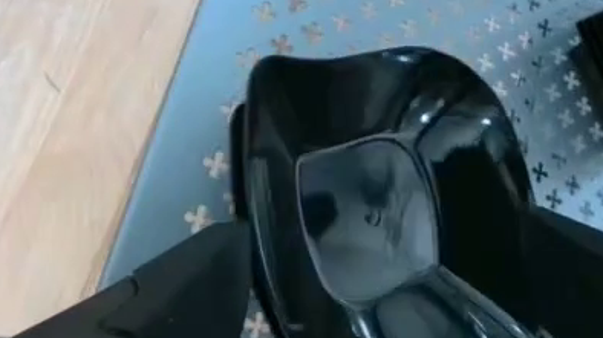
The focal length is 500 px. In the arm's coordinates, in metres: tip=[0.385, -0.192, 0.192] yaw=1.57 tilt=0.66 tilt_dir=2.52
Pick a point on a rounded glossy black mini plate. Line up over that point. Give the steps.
Rounded glossy black mini plate: pixel (372, 217)
Spot straight below the gripper: (352, 226)
Offset right in the picture ≈ 0.006 m
Offset up in the picture ≈ 0.002 m
Picture right, in the arm's axes = (cos(yaw), sin(yaw)) = (cos(1.57), sin(1.57)) = (0.001, 1.000)
Picture up, in the arm's axes = (-sin(yaw), cos(yaw)) = (-1.000, 0.001)
Move = offset right * picture right + offset up * picture up = 0.006 * (0.001, 1.000) + 0.002 * (-1.000, 0.001) = (-0.002, 0.006) m
Target = tip + move = (0.385, -0.192) + (-0.002, 0.006) = (0.383, -0.186) m
Distance to move = sqrt((-0.002)^2 + 0.006^2) = 0.006 m
Lined up before the move (within 0.02 m)? 0.006 < 0.02, so yes
